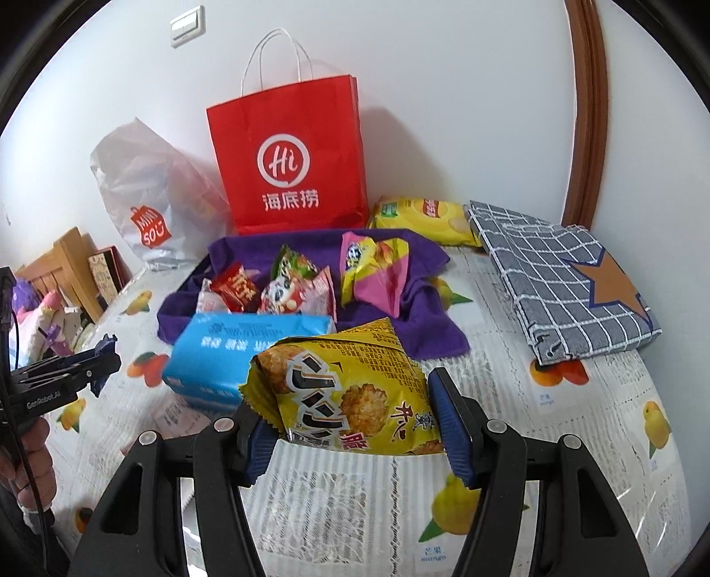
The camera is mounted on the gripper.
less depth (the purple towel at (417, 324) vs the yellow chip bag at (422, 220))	The purple towel
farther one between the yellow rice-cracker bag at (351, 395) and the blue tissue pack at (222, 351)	The blue tissue pack
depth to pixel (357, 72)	35.2 cm
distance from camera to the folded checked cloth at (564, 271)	33.3 cm
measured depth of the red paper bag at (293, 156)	34.7 cm
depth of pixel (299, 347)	8.8 cm
